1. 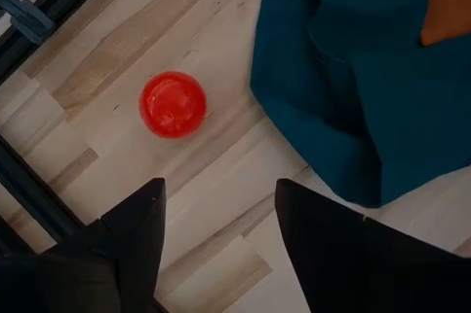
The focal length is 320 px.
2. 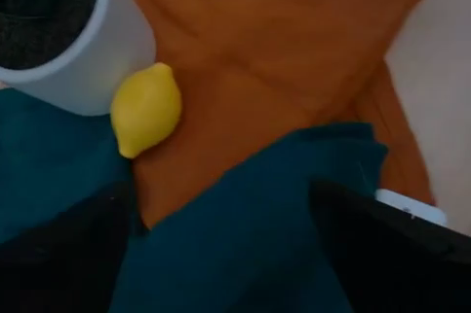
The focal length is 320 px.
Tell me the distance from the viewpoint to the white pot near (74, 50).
The distance between the lens and the white pot near (74, 50) is 6.5 inches.

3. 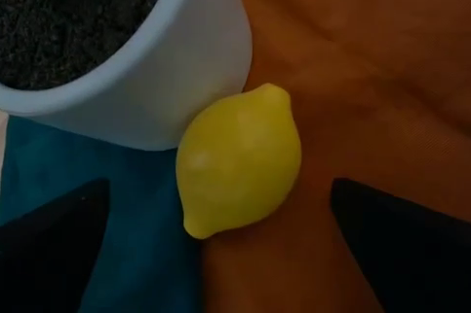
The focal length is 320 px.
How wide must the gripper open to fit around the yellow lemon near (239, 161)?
The span of the yellow lemon near (239, 161) from edge to edge is 1.8 inches.

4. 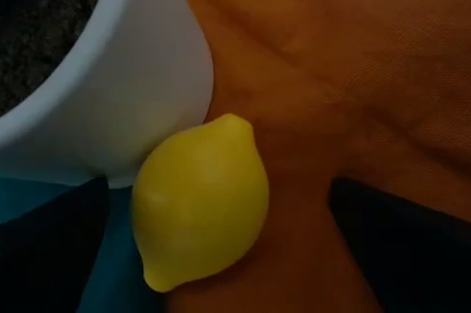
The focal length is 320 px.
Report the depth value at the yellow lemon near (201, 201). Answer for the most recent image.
The z-distance from the camera to the yellow lemon near (201, 201) is 3.6 inches.

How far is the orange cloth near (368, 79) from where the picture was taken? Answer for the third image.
The orange cloth near (368, 79) is at a depth of 4.6 inches.

